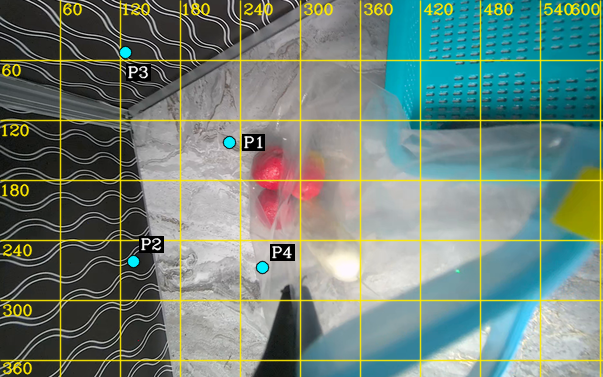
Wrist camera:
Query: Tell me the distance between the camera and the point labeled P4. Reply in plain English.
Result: The z-distance from the camera to the point labeled P4 is 14.4 inches.
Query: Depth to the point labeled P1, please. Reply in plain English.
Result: The point labeled P1 lies at roughly 15.1 inches from the camera.
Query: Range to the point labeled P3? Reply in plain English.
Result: The distance between the lens and the point labeled P3 is 14.1 inches.
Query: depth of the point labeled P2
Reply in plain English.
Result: The point labeled P2 is at a depth of 18.6 inches.
